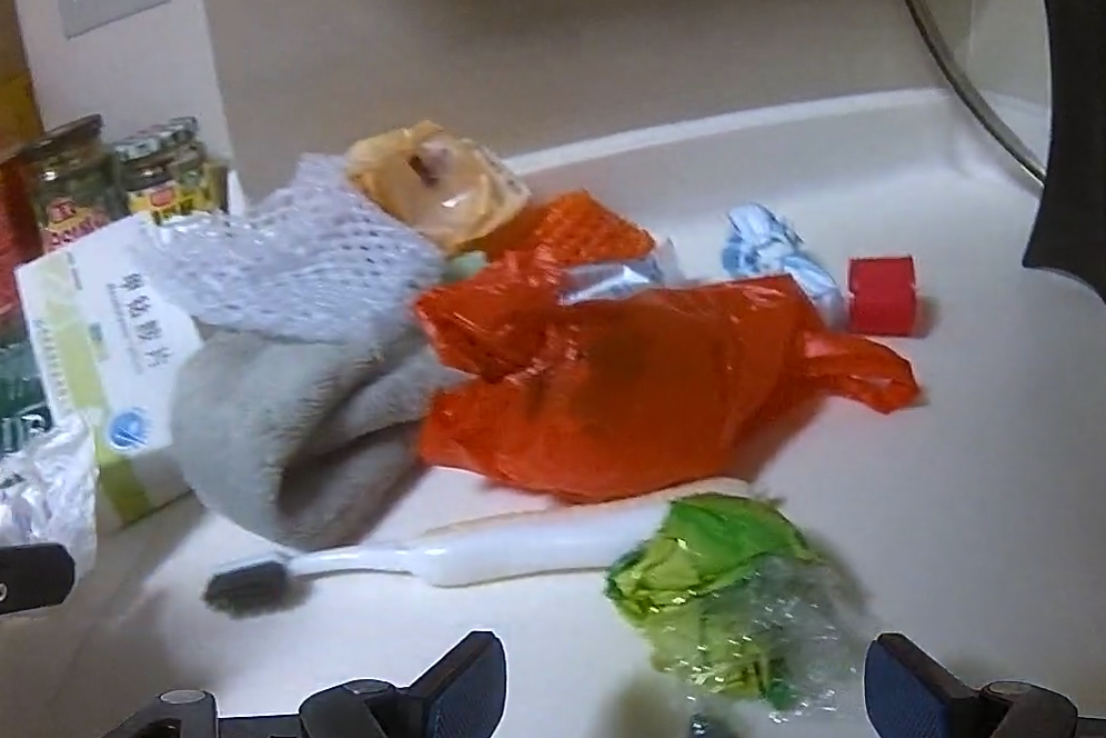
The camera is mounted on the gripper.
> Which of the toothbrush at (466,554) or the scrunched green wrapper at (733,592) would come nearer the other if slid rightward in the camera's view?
the toothbrush
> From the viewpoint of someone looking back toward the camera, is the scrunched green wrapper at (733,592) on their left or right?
left
